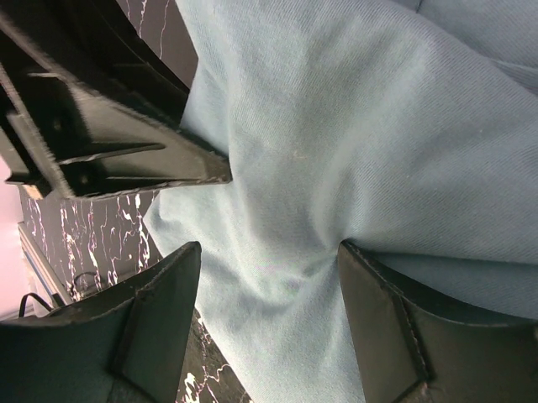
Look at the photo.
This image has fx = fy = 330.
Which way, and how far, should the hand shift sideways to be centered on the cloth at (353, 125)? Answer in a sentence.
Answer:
Measured sideways from the fingers, the position of the cloth at (353, 125) is 1.2 inches right.
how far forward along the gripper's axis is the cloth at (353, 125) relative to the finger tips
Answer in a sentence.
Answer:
Along the tool axis, the cloth at (353, 125) sits beyond the tool tip by 0.7 inches.
